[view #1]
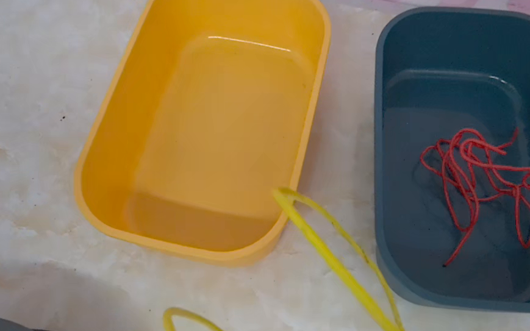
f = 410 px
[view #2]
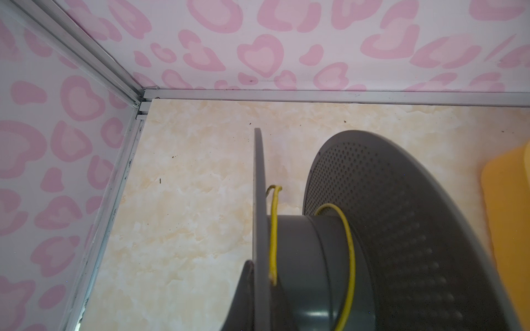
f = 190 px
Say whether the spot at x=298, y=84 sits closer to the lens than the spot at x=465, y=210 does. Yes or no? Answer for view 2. No
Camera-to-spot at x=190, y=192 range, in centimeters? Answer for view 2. It's roughly 30.7 cm from the lens.
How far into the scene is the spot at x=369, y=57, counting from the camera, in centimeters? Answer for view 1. Maybe 43.1 cm.
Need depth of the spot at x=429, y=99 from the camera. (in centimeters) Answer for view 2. About 29.2 cm.
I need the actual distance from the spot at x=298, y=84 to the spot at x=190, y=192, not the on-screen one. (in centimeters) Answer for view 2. Approximately 26.0 cm.
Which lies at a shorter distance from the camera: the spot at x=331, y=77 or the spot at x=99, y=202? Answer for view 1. the spot at x=99, y=202
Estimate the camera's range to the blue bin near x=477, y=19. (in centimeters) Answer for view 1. Somewhere near 36.3 cm.
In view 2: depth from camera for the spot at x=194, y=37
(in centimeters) Somewhere near 27.9 cm.
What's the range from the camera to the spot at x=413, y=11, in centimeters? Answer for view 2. Depth: 21.0 cm.
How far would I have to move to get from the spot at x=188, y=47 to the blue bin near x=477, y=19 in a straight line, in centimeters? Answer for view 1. I'd say 27.2 cm.
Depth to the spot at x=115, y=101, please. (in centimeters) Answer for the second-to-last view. That's 35.0 cm.
